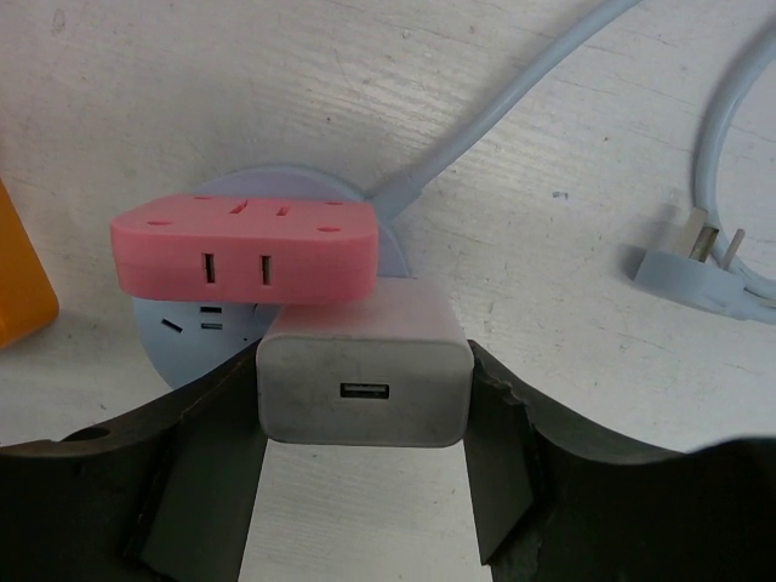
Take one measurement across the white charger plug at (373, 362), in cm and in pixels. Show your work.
True span ≈ 5.4 cm
Edge pixels: (256, 362), (473, 362)
Span in the image = 473 - 256 = 217 px
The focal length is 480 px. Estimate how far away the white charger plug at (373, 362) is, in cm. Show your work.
Distance from the camera = focal length · true span / span in the image = 480 · 5.4 / 217 = 11.9 cm
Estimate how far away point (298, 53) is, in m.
0.172
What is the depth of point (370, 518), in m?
0.236
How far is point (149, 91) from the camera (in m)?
0.172
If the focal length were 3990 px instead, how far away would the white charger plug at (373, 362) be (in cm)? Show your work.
Distance from the camera = focal length · true span / span in the image = 3990 · 5.4 / 217 = 99.3 cm
